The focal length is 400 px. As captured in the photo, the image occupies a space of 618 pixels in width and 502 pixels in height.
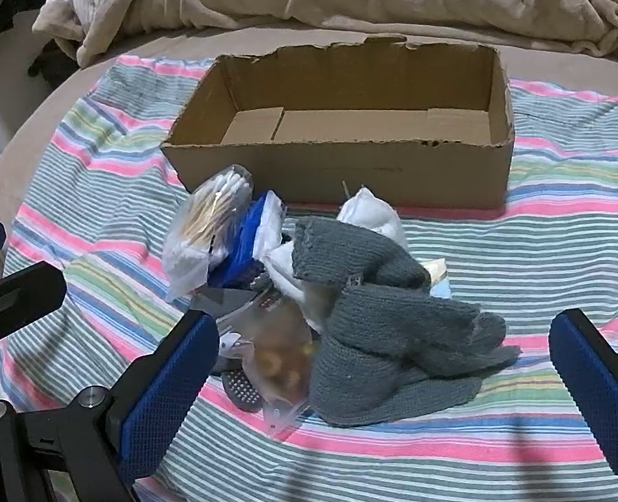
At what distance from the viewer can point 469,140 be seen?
30.1 cm

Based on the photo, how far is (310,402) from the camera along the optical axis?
0.22 m

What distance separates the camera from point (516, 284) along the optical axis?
230 mm

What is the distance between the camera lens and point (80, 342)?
0.24 m

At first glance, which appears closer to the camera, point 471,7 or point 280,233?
point 280,233

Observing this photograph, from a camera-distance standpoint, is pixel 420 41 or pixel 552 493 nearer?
pixel 552 493

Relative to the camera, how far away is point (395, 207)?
284 millimetres

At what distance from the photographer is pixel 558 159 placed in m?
0.27

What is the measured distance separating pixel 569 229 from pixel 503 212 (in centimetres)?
4.9

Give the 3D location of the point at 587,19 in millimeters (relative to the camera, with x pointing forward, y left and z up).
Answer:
(350, -338, 284)

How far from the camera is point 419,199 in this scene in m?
0.27

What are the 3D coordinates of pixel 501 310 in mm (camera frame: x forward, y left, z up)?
(227, -116, -40)

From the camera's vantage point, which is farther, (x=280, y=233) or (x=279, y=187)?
(x=279, y=187)

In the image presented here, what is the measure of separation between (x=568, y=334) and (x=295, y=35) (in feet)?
1.83

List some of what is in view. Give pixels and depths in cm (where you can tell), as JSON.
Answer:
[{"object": "small clear bag", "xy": [279, 355]}, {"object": "empty open cardboard box", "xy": [351, 133]}, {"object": "blue packet", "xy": [246, 248], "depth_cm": 23.9}]

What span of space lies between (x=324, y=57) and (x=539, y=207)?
21.7 centimetres

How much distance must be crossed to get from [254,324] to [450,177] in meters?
0.15

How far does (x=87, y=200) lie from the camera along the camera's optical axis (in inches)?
15.83
